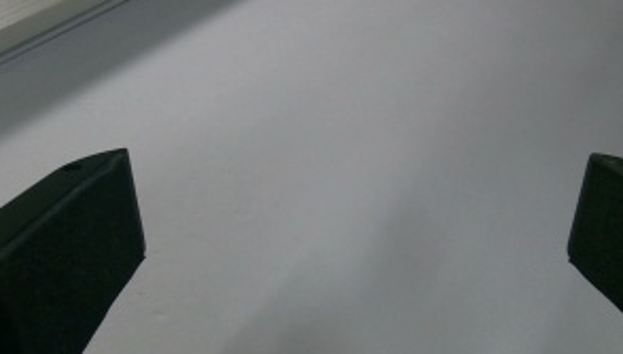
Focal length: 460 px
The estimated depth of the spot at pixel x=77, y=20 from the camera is 8.9 inches.
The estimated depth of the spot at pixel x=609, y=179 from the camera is 3.0 inches.
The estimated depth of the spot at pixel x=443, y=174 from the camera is 7.2 inches.
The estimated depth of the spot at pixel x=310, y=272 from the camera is 6.1 inches.
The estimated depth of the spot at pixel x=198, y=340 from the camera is 5.5 inches.
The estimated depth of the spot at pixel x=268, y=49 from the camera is 8.9 inches.
